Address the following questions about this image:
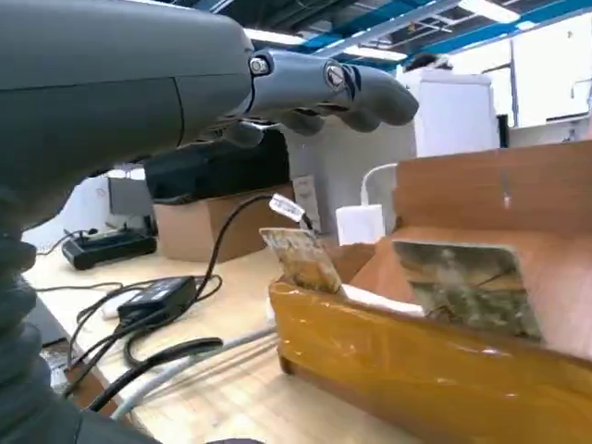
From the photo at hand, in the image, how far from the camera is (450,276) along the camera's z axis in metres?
0.165

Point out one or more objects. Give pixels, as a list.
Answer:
- card (304, 259)

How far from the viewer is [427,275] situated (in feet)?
0.576

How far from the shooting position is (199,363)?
1.120ft

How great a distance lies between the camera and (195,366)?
1.105 feet

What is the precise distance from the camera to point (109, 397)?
0.302m

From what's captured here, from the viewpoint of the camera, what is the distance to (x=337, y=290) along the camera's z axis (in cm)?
24.0

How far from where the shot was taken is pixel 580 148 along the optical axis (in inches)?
9.90

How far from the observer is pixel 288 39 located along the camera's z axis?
4650mm
